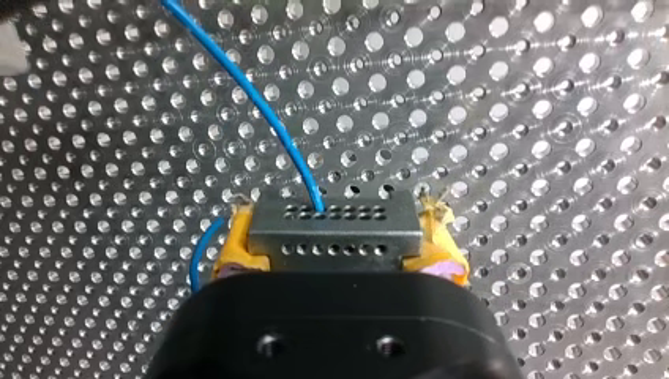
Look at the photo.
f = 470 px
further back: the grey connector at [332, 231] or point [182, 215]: Point [182, 215]
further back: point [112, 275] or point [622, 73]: Point [112, 275]
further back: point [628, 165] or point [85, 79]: Point [85, 79]
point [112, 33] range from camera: 10.9 inches
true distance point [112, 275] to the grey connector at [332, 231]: 11.0 inches
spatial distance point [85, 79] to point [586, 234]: 11.9 inches
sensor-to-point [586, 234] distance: 9.8 inches
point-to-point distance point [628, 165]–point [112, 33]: 11.3 inches
